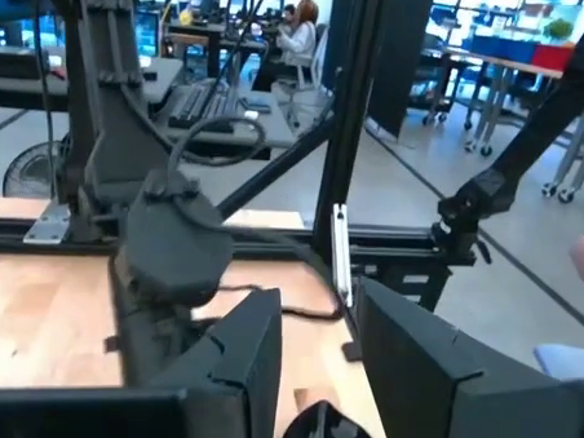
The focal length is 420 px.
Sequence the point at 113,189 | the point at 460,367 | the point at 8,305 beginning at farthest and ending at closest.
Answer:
1. the point at 8,305
2. the point at 113,189
3. the point at 460,367

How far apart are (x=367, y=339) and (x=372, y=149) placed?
4439 mm

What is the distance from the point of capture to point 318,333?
1.747ft

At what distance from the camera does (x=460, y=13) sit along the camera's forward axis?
15.171 feet

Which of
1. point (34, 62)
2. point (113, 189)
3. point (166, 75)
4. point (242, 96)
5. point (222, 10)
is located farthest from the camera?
point (222, 10)

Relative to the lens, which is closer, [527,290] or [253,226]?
[253,226]

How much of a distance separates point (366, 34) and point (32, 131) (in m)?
3.67

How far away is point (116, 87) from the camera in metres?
0.33

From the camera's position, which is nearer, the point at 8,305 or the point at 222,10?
the point at 8,305

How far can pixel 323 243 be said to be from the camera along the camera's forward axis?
666 millimetres

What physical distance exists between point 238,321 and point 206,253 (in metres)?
0.17

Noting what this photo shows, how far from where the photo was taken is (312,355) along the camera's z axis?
49.6 centimetres

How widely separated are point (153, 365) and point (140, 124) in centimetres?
18.6

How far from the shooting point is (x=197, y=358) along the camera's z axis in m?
0.07

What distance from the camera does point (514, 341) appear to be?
191.4cm

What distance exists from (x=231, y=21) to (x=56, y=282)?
351.6cm

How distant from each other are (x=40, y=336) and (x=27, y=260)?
16.3 centimetres

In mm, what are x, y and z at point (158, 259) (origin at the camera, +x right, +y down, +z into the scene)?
(-76, 23, 233)

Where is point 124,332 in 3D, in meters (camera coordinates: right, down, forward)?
(-0.116, 0.079, 0.283)

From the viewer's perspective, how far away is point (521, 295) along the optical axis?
2.29 metres

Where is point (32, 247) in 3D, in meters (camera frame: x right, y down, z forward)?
(-0.371, 0.041, 0.579)

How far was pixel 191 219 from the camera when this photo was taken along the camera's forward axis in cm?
24.9

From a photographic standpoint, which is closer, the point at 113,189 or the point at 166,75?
the point at 113,189
